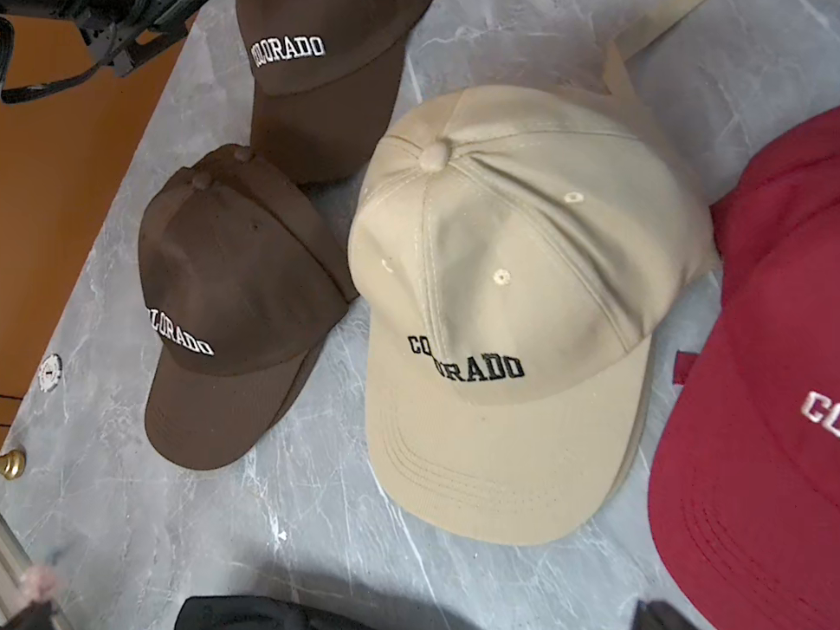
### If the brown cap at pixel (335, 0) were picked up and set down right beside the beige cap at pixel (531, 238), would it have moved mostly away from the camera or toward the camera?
Toward the camera.

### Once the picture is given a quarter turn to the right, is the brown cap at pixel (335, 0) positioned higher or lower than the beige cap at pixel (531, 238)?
Higher.

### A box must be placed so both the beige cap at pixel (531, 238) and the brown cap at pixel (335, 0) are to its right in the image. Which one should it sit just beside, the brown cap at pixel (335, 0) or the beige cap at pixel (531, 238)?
The brown cap.

